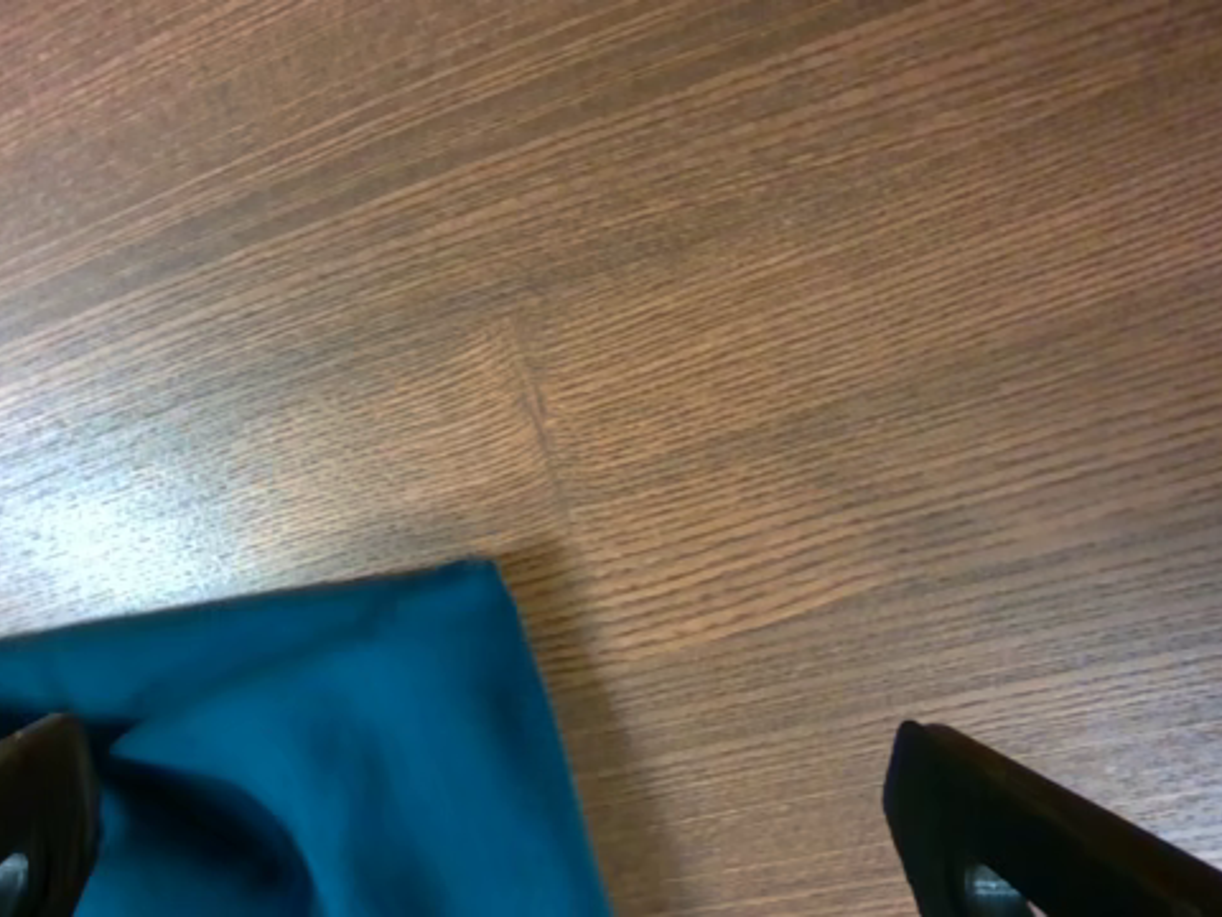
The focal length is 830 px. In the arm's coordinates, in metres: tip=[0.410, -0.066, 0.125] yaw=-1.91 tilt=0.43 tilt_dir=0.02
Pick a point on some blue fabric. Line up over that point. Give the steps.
Blue fabric: at (327, 750)
Where the gripper would land: (588, 568)
Gap right in the picture: about -0.071 m
Gap up in the picture: about -0.051 m
Picture right, in the arm's axes = (cos(yaw), sin(yaw)) = (cos(-1.91), sin(-1.91)) = (-0.333, -0.943)
Picture up, in the arm's axes = (-sin(yaw), cos(yaw)) = (0.943, -0.333)
Move = gap right * picture right + gap up * picture up = -0.071 * (-0.333, -0.943) + (-0.051) * (0.943, -0.333) = (-0.024, 0.084) m
Goal = tip + move = (0.410, -0.066) + (-0.024, 0.084) = (0.386, 0.018) m
Length of the move = sqrt((-0.024)^2 + 0.084^2) = 0.087 m
Already lined up (within 0.02 m)? 0.087 >= 0.02, so no
